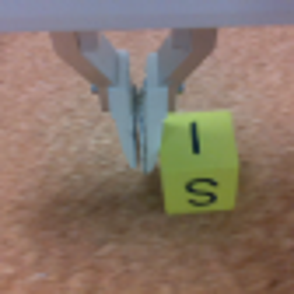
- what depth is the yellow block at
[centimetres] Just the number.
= 16.0
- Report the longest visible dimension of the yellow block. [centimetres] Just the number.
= 4.7
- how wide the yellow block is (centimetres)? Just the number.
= 3.2
